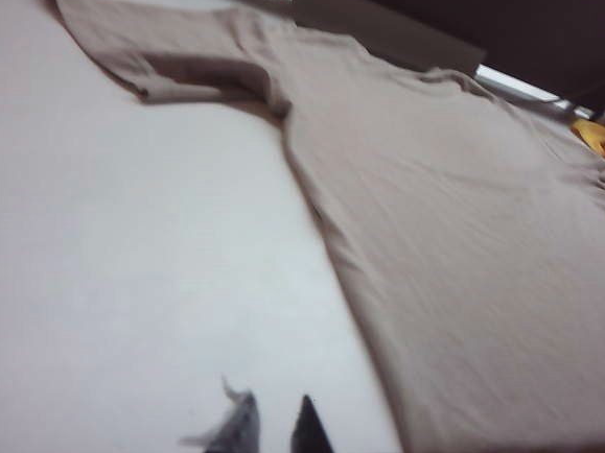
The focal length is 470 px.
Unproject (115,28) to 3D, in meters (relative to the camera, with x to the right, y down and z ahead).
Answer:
(-0.169, -0.180, 0.439)

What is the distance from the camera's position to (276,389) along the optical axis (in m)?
0.234

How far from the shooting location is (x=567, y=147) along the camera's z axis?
29.09 inches

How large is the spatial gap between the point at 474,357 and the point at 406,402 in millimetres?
73

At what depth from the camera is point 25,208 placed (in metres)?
0.255

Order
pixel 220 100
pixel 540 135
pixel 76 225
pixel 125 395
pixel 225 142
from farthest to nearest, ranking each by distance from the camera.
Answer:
pixel 540 135
pixel 220 100
pixel 225 142
pixel 76 225
pixel 125 395

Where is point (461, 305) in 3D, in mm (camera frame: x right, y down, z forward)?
(115, 57, 339)

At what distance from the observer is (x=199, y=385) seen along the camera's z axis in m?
0.220

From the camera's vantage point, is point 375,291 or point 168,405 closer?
point 168,405

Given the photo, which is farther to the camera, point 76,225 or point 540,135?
point 540,135

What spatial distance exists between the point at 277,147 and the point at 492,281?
20.7cm

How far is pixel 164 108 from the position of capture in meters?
0.376

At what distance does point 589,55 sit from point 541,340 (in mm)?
808

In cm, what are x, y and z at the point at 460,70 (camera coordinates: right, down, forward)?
(28.2, -27.9, 83.7)

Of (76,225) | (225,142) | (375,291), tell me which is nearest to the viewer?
(76,225)

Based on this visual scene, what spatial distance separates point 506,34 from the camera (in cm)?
84.0

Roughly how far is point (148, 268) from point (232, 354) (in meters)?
0.065

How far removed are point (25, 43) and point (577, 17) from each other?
0.884m

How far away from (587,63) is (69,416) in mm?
1068

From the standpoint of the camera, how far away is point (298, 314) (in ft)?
0.900

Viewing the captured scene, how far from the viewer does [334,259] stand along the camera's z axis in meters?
0.321

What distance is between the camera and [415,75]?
69.4 cm

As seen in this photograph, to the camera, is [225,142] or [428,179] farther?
[428,179]
